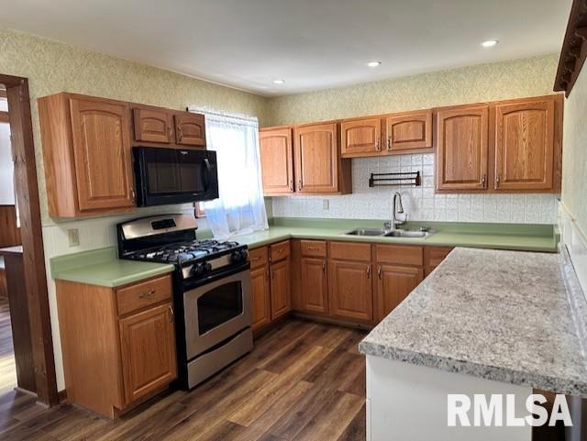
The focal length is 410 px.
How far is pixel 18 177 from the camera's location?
2531 mm

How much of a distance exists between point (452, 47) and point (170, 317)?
2.78m

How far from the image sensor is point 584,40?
4.17 feet

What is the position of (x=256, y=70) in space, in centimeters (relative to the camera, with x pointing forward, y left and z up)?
(347, 32, 128)

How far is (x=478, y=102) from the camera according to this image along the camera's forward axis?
3.53m

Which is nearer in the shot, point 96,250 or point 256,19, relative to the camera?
point 256,19

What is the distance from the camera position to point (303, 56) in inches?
122

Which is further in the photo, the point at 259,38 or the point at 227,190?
the point at 227,190

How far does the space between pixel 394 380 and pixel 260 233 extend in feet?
9.78

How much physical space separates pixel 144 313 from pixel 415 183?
8.73 ft

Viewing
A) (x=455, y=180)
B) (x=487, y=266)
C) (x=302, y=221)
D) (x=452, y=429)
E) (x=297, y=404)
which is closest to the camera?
(x=452, y=429)

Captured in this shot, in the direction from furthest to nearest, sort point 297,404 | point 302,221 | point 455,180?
point 302,221, point 455,180, point 297,404

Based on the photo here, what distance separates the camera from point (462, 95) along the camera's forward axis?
11.9 feet

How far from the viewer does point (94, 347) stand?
2.48 metres

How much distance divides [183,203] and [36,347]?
1448 millimetres

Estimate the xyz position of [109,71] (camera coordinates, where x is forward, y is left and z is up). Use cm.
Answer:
(297, 135, 109)

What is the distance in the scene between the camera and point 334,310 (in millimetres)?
3871

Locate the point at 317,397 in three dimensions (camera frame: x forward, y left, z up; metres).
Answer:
(2.66, -0.16, -1.16)

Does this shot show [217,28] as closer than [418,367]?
No

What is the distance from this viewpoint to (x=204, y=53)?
9.74ft

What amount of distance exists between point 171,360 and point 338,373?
119cm

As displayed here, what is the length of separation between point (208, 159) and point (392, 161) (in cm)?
181

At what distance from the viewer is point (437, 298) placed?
1617mm
